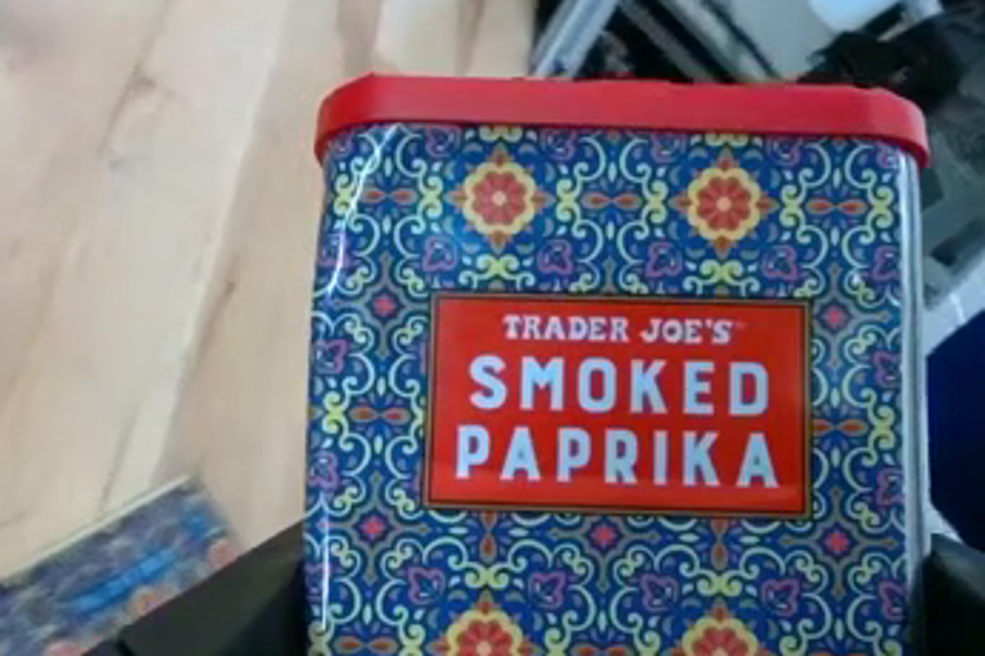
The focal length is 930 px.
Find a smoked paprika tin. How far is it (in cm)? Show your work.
Pixel: (615, 437)
Edge pixels: (309, 484), (920, 488)
Span in the image = √((920 − 309)² + (488 − 484)²) = 611 px
Actual span ≈ 5.6 cm
Depth = focal length × actual span ÷ span in the image = 930 × 5.6 ÷ 611 = 8.5 cm
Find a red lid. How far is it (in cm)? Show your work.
Pixel: (381, 98)
Edge pixels: (321, 115), (923, 120)
Span in the image = √((923 − 321)² + (120 − 115)²) = 602 px
Actual span ≈ 6.0 cm
Depth = focal length × actual span ÷ span in the image = 930 × 6.0 ÷ 602 = 9.3 cm
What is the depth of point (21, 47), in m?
0.291
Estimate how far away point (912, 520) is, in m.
0.085
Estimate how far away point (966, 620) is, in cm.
8.2
